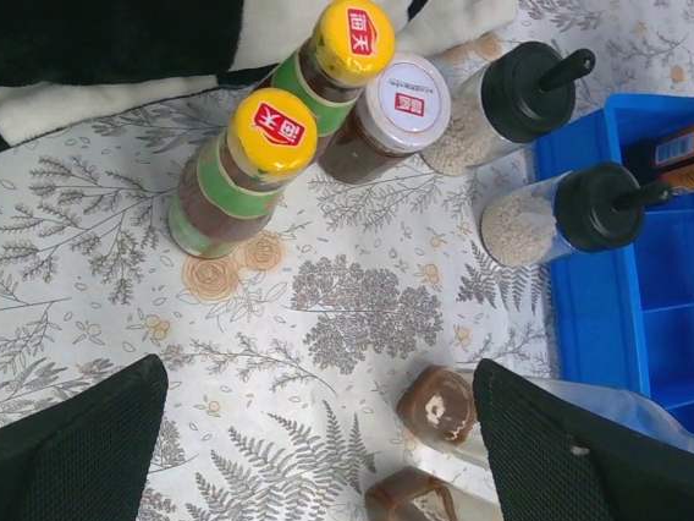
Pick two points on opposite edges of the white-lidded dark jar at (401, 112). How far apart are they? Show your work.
Real size ~ 10.3 cm
Edges: (336, 178), (441, 73)
Size in the image = sqrt((441 - 336)**2 + (178 - 73)**2) = 148 px
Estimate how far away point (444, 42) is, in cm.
43.6
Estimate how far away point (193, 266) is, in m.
0.364
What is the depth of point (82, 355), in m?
0.336
